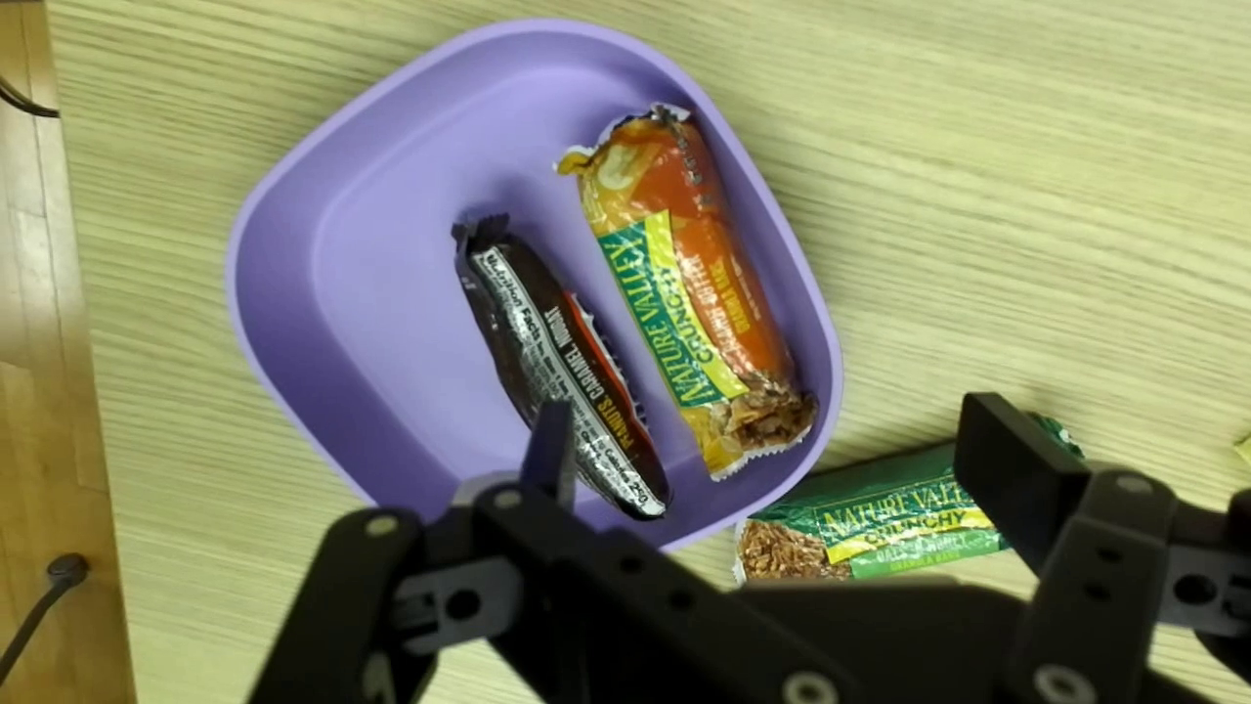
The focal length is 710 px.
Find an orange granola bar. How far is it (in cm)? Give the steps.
Location: (694, 285)
Edge pixels: (616, 124), (780, 450)
Apparent size = √((780 - 616)² + (450 - 124)²) = 365 px
Actual size ≈ 12.0 cm
Distance from the camera = focal length × actual size / apparent size = 710 × 12.0 / 365 = 23.3 cm
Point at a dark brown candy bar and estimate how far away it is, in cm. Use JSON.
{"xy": [557, 363], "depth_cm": 23.9}
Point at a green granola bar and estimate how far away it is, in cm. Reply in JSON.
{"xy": [899, 519], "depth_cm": 25.8}
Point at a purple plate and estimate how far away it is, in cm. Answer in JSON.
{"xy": [371, 294], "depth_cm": 26.4}
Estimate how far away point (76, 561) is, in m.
1.424
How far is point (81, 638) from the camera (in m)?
1.555
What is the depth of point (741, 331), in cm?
22.2
